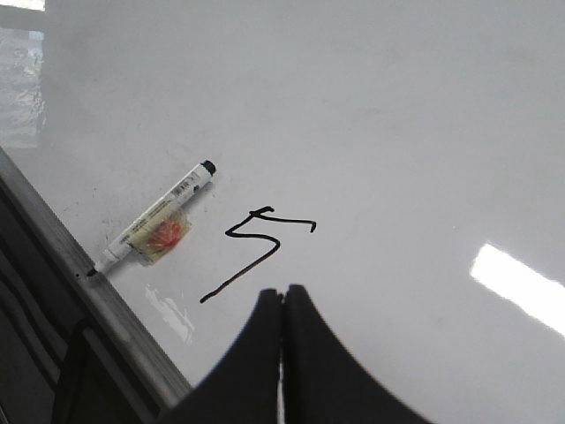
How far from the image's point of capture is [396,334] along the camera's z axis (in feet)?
0.933

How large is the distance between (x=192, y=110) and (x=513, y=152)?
293mm

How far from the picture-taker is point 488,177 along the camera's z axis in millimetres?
324

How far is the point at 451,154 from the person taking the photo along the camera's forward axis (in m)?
0.341

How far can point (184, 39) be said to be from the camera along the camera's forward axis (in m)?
0.498

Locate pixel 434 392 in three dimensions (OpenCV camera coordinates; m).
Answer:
(0.090, 0.114, 0.263)

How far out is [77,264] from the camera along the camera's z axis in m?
0.368

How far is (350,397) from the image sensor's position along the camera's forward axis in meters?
0.067

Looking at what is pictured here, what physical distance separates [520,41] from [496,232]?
7.40 inches

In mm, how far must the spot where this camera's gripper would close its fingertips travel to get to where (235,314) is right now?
210

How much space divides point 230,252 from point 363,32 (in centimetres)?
25.8

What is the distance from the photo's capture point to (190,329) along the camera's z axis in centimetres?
31.9

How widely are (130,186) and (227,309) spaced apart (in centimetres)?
16.2

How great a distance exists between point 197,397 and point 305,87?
1.240ft

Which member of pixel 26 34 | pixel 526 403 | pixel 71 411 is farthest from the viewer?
pixel 26 34

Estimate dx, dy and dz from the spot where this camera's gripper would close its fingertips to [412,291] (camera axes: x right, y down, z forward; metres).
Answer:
(0.086, 0.029, 0.178)

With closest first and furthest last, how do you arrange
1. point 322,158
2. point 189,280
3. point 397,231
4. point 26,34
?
point 397,231 → point 189,280 → point 322,158 → point 26,34

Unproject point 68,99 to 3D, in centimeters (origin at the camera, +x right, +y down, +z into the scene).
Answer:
(-24.7, -11.7, 49.4)

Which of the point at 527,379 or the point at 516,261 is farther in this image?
the point at 516,261

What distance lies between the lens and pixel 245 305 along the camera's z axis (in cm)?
31.9

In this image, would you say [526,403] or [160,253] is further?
[160,253]

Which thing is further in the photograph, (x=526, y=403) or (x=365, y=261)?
(x=365, y=261)

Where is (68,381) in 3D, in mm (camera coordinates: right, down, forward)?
(-239, 195, 478)

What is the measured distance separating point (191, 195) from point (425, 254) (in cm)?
19.6

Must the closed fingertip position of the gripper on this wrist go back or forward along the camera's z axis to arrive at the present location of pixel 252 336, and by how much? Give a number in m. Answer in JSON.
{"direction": "back", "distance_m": 0.030}

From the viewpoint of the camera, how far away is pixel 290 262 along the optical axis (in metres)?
0.328

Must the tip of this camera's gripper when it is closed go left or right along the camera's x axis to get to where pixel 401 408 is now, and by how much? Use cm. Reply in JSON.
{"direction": "right", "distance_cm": 1.6}
